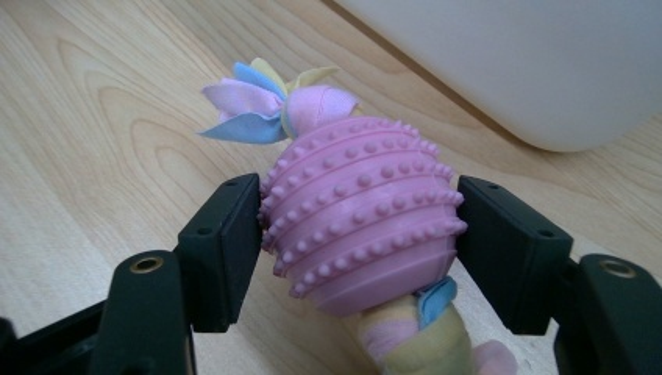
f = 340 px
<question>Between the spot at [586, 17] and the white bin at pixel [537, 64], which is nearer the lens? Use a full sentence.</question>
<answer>Measured from the camera, the closer of the white bin at pixel [537, 64] and the spot at [586, 17] is the spot at [586, 17].</answer>
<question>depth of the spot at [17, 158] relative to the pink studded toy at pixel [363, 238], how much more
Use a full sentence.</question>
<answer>The spot at [17, 158] sits deeper in the scene than the pink studded toy at pixel [363, 238], by 83 millimetres.</answer>
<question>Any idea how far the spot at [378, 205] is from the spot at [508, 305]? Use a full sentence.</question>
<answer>The vector from the spot at [378, 205] to the spot at [508, 305] has a length of 37 millimetres.</answer>
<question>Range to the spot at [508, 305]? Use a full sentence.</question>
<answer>The distance between the lens and the spot at [508, 305] is 76 millimetres.</answer>
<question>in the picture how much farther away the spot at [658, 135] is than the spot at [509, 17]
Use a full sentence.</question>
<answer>The spot at [658, 135] is more remote from the camera than the spot at [509, 17] by 52 millimetres.</answer>
